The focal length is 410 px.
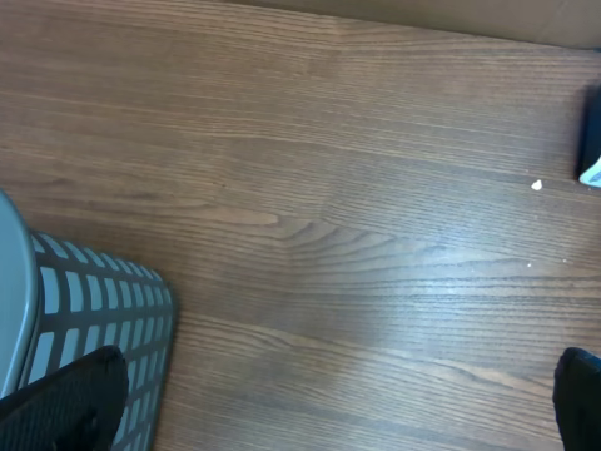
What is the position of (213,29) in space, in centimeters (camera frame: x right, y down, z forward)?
(-10.7, -24.3, 51.3)

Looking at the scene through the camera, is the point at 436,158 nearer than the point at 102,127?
Yes

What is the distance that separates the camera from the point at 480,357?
1.349 feet

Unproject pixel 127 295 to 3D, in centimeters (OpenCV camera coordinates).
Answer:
(-13.1, 5.3, 32.1)

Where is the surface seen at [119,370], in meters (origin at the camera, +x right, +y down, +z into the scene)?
(-0.041, 0.033, 0.096)

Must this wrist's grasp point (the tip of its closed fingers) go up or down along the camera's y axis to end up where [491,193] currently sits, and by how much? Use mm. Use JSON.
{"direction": "up", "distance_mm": 70}

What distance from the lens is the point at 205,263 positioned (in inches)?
18.39

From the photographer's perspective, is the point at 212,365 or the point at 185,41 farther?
the point at 185,41

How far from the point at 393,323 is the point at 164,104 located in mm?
372

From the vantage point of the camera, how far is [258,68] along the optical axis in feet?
1.63

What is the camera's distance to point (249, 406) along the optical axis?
43.6cm

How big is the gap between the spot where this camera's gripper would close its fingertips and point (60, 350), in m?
0.21

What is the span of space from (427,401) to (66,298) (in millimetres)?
344

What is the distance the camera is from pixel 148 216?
485mm

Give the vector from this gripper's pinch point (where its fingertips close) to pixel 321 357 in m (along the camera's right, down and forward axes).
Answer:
(0.015, 0.107, 0.339)

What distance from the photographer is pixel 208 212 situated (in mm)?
476

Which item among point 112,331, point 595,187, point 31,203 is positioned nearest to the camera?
point 112,331

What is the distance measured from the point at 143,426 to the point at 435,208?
361 mm

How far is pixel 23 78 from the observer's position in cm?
53.7

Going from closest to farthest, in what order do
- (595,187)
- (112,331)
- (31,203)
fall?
(112,331), (595,187), (31,203)

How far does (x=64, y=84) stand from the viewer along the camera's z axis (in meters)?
0.53

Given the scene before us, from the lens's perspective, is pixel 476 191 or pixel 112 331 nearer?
pixel 112 331

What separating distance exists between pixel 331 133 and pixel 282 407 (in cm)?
30.7

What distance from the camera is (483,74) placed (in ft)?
1.50

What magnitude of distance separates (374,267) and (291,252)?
0.309 ft

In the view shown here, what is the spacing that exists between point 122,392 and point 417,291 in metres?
0.38

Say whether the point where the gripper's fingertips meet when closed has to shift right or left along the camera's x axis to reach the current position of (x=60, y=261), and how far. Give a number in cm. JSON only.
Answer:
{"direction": "left", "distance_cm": 14.9}
